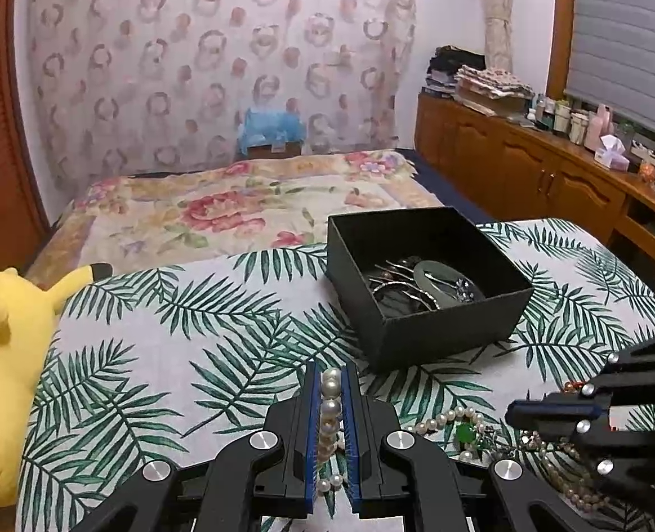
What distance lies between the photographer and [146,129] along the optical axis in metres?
1.701

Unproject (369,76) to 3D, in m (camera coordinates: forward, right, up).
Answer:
(1.908, 0.256, 1.175)

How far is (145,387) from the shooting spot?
0.703ft

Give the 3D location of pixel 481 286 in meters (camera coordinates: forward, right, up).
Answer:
(0.290, 0.139, -0.017)

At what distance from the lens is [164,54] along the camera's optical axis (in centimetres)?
150.4

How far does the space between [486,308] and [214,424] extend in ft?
0.650

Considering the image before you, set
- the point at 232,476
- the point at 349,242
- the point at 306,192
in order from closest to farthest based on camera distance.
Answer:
the point at 232,476, the point at 349,242, the point at 306,192

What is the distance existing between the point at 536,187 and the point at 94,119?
7.722ft

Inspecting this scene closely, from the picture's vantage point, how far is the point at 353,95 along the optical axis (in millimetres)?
1958

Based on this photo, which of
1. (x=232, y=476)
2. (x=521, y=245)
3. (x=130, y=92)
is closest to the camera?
(x=232, y=476)

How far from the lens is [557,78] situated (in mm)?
1431

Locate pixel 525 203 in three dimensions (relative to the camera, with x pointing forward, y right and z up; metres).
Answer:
(1.439, 0.936, 0.310)

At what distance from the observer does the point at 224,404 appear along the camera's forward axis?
0.690 ft

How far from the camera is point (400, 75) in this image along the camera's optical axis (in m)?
1.977

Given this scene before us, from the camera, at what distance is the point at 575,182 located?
3.733ft

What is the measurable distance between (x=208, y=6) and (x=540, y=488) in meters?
2.144

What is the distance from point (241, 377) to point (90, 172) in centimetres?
212.7

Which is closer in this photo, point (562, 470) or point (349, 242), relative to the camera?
point (562, 470)

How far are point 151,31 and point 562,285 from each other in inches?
82.44

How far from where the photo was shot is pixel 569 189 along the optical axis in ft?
3.853

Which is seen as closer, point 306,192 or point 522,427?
point 522,427

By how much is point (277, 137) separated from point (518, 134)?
128.1 cm
